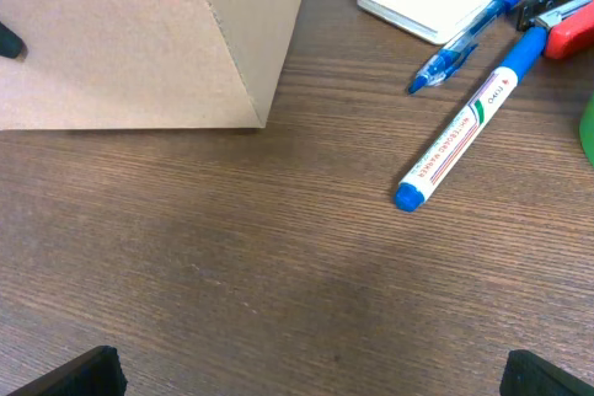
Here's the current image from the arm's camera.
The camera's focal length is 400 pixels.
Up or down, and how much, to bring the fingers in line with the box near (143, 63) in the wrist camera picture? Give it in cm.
Offset is 6.0 cm up.
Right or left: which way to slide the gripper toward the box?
Hmm, left.
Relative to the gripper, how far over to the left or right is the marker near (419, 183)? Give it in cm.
Roughly 5.1 cm right.
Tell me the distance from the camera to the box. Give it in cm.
Roughly 19.6 cm from the viewpoint.
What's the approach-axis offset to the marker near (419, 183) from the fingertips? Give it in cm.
Close to 11.3 cm.
